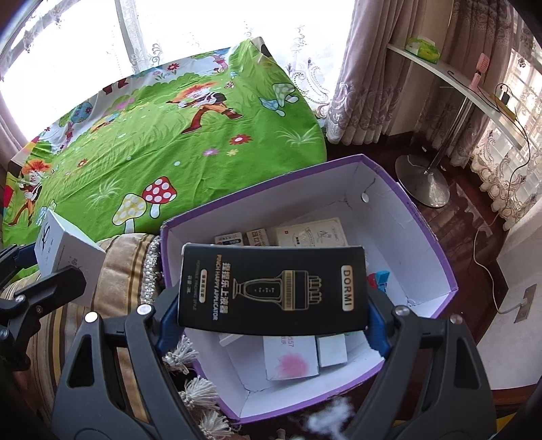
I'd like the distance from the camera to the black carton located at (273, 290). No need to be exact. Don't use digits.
Eight centimetres
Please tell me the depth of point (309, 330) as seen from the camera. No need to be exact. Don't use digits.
Seven centimetres
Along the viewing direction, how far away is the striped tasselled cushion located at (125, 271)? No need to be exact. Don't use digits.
Sixteen centimetres
